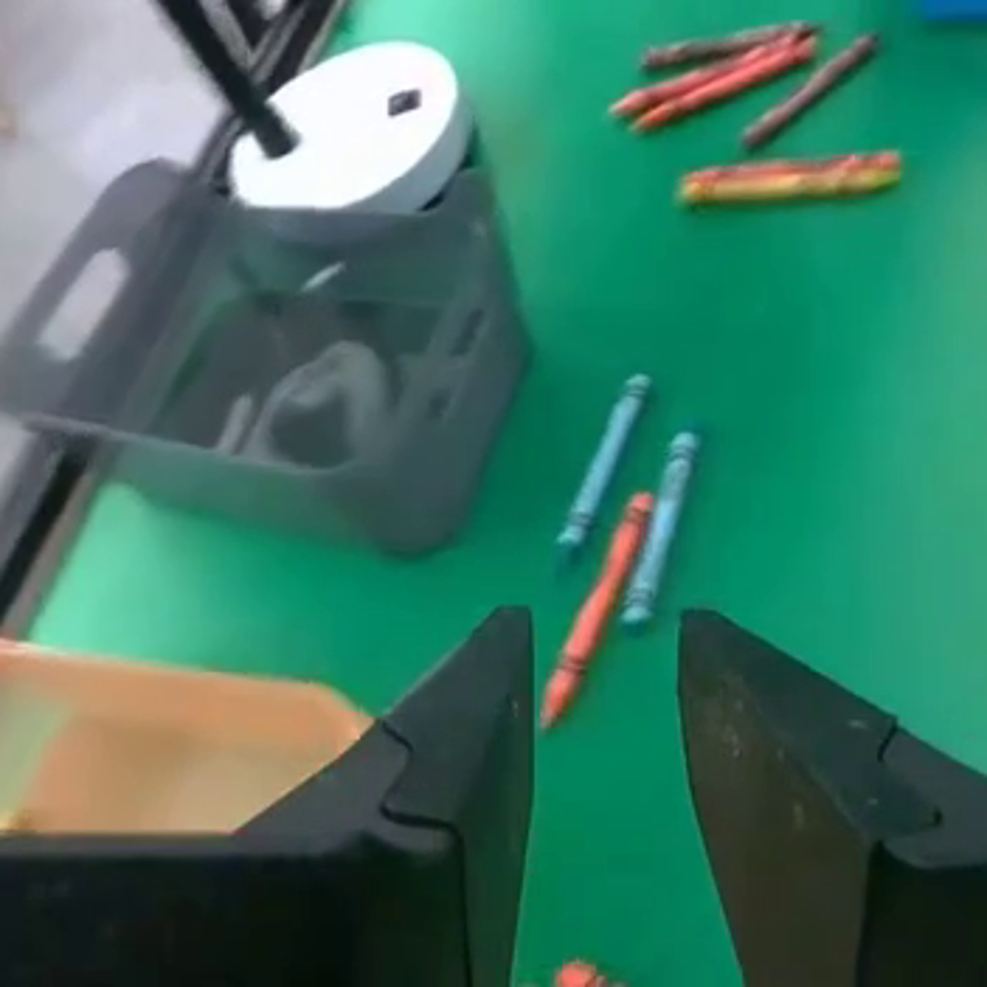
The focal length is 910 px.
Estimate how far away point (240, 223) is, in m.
0.44
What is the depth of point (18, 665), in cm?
32.6
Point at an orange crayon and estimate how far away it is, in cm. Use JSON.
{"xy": [586, 608], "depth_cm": 32.8}
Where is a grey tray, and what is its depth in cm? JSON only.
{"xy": [293, 397], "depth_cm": 42.6}
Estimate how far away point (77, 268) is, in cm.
40.4
